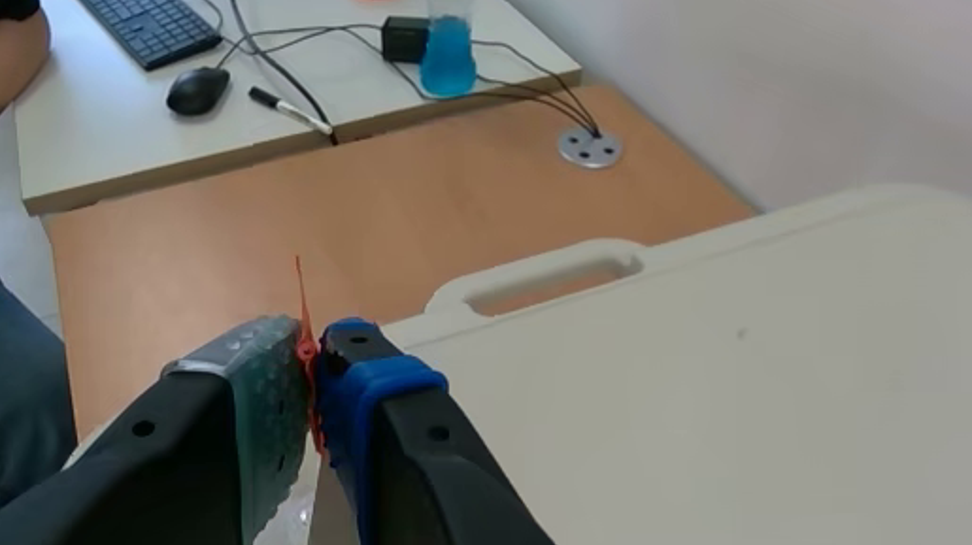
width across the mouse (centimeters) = 6.5
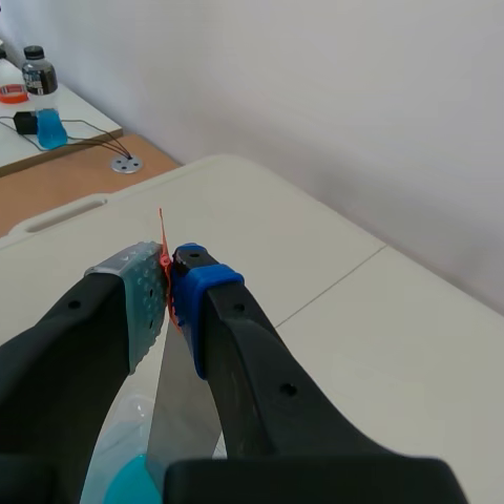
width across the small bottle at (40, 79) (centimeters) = 6.5
